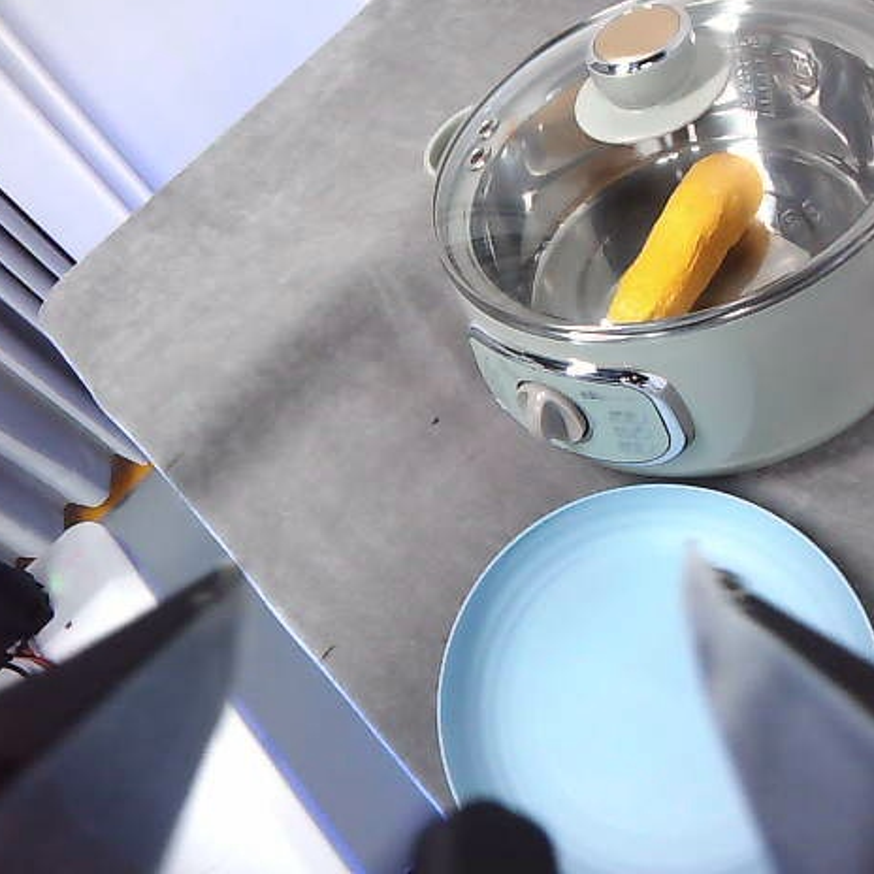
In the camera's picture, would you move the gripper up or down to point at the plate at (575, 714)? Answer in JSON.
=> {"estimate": "down"}
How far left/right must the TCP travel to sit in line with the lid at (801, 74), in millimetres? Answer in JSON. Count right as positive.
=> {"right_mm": 170}
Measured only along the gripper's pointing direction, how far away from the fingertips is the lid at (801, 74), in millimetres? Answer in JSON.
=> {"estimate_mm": 357}
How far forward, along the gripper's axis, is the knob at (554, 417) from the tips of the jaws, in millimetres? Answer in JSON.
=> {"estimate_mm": 261}
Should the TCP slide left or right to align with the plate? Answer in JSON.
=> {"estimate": "right"}
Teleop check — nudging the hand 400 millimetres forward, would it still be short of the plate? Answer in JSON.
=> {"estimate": false}
